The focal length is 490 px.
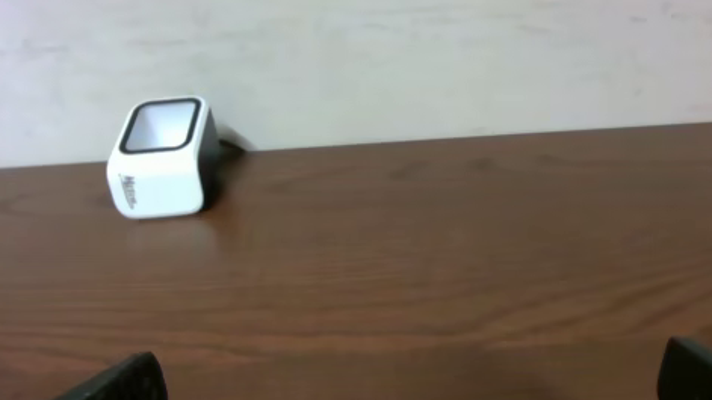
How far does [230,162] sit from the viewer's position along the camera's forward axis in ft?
1.987

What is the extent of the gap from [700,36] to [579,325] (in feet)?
1.365

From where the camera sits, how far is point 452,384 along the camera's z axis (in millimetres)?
282

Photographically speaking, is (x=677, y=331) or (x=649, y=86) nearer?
(x=677, y=331)

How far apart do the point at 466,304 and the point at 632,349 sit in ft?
0.358

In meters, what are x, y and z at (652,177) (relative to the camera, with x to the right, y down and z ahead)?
(0.297, -0.023, 0.465)

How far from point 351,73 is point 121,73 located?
0.266 meters

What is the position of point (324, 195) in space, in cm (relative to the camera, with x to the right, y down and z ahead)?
(-3.1, -0.4, 50.6)

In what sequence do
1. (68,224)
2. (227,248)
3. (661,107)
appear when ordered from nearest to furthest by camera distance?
(227,248) < (68,224) < (661,107)

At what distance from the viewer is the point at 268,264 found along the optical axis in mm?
413

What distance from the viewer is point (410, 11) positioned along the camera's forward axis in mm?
533

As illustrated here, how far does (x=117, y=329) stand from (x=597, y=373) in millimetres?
326

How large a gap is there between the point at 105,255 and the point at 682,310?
0.466m

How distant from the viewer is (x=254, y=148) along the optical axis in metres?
0.628

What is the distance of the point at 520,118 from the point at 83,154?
54.8 centimetres

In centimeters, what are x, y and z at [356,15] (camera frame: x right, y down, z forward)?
(0.1, -20.1, 54.1)

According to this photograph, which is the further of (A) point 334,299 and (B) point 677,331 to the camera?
(A) point 334,299

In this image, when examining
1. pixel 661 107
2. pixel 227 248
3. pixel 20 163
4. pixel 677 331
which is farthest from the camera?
pixel 20 163

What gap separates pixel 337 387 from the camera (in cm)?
29.3

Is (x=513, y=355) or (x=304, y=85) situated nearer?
(x=513, y=355)

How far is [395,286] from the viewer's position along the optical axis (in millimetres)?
369

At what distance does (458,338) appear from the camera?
31.2 cm

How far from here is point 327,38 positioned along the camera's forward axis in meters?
0.555
